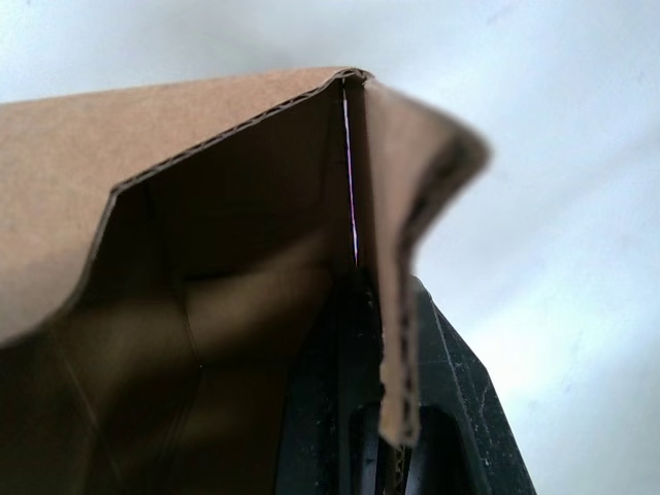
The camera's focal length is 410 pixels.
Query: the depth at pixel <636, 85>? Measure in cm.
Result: Looks like 15.0 centimetres.
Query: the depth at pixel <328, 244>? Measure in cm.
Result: Looks like 11.0 centimetres.
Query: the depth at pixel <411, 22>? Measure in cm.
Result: Looks like 14.3 centimetres.
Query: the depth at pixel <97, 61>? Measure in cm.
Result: Looks like 14.0 centimetres.
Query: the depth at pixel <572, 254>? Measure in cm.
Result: Looks like 16.2 centimetres.
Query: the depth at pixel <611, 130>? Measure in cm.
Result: Looks like 15.3 centimetres.
